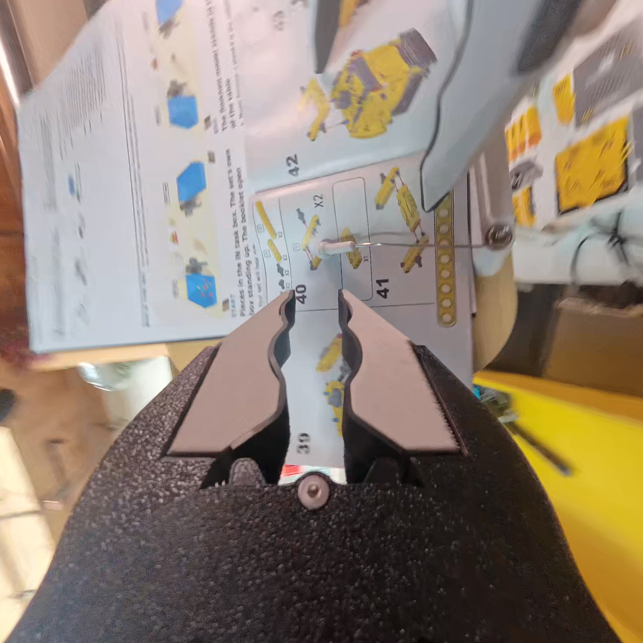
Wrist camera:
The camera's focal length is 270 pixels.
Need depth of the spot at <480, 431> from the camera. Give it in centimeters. 6.8 cm
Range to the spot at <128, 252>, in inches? 8.7 in
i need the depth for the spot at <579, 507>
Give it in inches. 9.9 in
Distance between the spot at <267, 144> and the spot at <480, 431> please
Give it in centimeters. 19.4 cm
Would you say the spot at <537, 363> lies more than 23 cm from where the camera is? yes
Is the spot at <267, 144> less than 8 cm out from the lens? no
